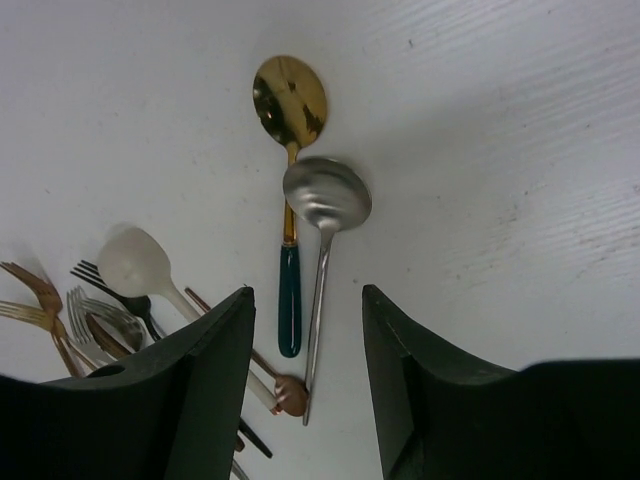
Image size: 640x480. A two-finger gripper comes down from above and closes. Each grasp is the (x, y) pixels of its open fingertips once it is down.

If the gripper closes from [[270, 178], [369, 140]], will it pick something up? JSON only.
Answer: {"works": false, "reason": "slips"}

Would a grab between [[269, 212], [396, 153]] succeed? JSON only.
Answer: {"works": true}

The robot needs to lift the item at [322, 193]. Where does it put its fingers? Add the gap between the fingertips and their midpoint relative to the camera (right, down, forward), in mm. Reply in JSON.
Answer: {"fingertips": [[287, 217], [386, 177]], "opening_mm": 62, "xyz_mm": [7, -24, 218]}

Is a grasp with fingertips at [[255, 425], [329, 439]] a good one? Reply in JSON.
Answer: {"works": false, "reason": "misses"}

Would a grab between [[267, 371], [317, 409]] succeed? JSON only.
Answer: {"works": false, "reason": "slips"}

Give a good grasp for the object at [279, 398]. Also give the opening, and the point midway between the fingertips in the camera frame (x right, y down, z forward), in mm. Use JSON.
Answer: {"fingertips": [[255, 388], [334, 402]], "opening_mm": 62, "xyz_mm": [-21, 112, 288]}

